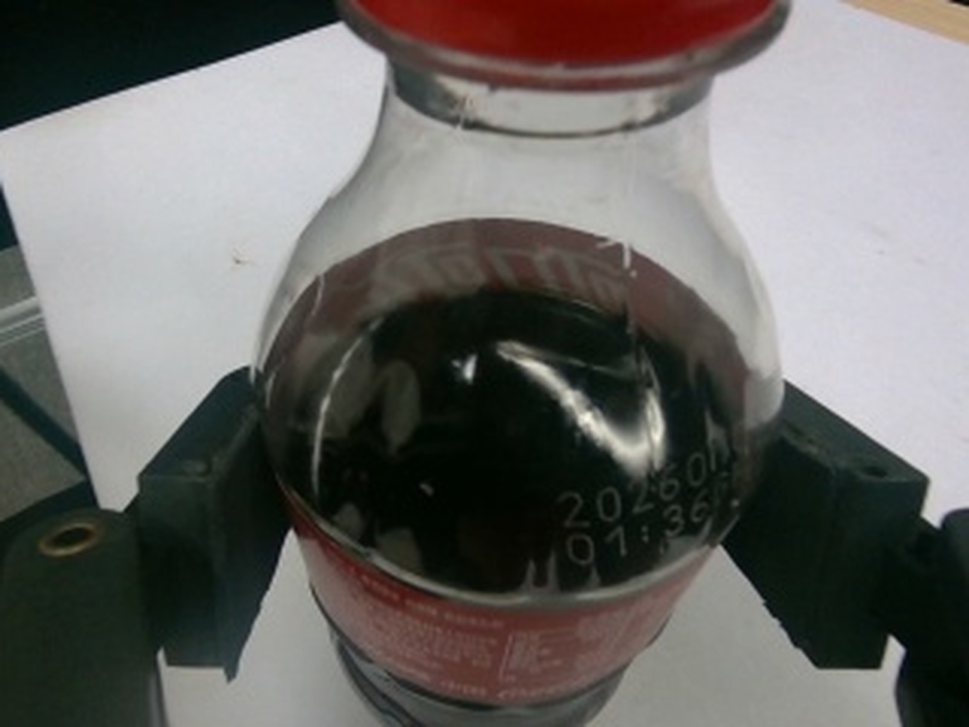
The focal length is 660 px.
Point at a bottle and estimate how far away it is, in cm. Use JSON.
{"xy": [519, 380], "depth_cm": 6.2}
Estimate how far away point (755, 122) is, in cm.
33.3
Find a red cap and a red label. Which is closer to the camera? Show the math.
Red cap: at (531, 31), depth ≈ 4.7 cm
Red label: at (486, 655), depth ≈ 7.3 cm
Depths: 4.7 < 7.3
Closer to the camera: red cap
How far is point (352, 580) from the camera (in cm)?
7.3
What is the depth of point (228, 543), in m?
0.07
